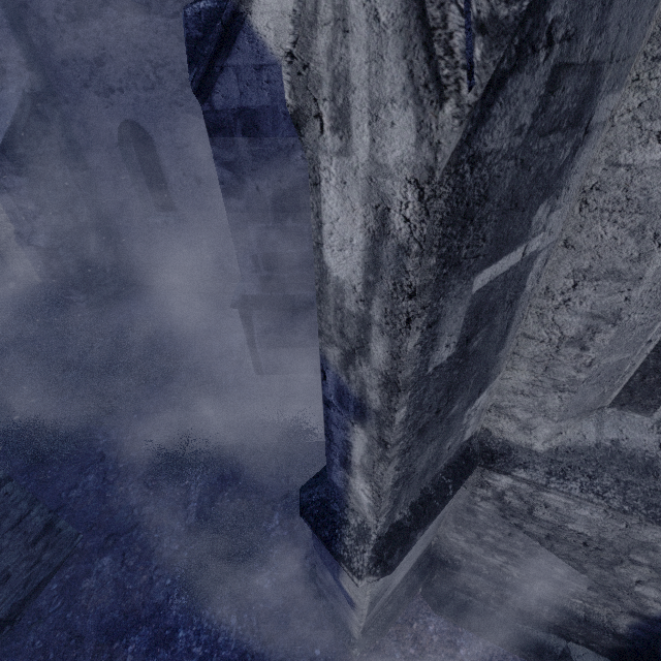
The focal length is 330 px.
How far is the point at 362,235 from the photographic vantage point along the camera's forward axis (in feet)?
3.52

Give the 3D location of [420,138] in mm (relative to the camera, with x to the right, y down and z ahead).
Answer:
(214, -453, 781)

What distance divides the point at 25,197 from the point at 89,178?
1.45m

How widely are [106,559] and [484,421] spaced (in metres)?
5.02

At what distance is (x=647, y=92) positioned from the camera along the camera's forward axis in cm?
133

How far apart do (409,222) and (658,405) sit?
2.65 meters

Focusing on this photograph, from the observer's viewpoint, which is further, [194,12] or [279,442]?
[279,442]

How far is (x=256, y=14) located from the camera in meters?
2.88

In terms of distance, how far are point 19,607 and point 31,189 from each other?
729cm

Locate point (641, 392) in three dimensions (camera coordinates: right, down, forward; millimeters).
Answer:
(2201, 442, 2336)

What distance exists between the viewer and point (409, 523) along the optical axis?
231cm

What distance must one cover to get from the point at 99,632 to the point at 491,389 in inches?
198

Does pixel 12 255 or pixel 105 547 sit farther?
pixel 12 255

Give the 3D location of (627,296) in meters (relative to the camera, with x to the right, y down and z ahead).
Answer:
(1.59, -0.18, 1.77)

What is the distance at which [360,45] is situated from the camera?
79 centimetres

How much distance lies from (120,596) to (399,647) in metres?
3.33

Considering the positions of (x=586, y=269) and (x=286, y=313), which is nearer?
(x=586, y=269)

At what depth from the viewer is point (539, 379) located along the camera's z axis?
2.28 m

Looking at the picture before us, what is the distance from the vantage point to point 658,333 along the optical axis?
2045 millimetres

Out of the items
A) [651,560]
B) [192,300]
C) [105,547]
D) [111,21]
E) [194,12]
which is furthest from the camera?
[192,300]

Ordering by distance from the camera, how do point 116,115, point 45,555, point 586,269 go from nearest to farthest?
point 586,269, point 45,555, point 116,115

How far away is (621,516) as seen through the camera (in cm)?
245

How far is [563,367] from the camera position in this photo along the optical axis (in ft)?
7.06
